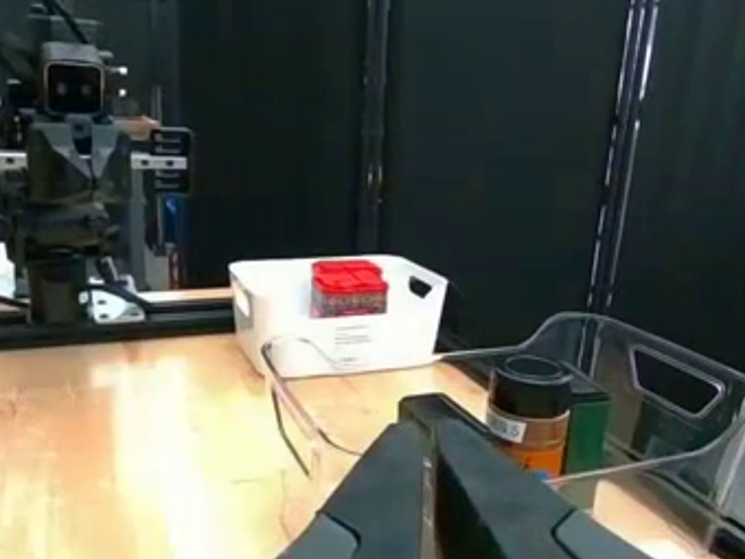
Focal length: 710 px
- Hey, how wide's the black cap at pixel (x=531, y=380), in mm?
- 41 millimeters
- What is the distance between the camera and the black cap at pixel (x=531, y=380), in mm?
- 376 millimeters
